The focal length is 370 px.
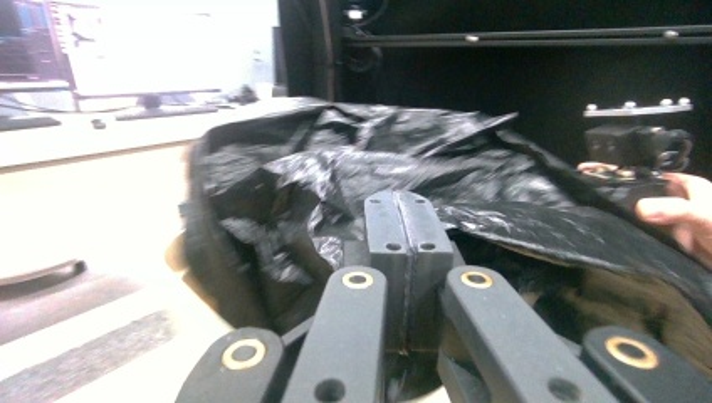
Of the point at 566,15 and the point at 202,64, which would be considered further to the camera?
the point at 202,64

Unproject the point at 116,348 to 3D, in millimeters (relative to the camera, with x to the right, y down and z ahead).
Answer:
(-862, 528, 1297)

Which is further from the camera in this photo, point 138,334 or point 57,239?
point 138,334

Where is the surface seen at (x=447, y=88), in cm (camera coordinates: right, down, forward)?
(32.5, -40.7, 130.7)

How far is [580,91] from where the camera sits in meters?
0.98

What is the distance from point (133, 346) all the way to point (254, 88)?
1389 millimetres

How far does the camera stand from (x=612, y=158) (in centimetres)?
29.7

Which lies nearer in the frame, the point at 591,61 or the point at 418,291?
the point at 418,291

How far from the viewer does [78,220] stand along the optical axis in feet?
4.20

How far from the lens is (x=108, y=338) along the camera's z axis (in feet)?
4.40

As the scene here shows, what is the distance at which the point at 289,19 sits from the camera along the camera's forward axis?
1.35 meters

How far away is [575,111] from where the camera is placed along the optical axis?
1012 mm

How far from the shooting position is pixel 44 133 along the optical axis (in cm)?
125.6

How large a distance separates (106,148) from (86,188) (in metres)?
0.16

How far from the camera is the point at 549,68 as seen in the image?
102.4 centimetres

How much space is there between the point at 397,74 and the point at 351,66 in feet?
0.69

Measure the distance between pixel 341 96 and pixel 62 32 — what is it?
110.7cm
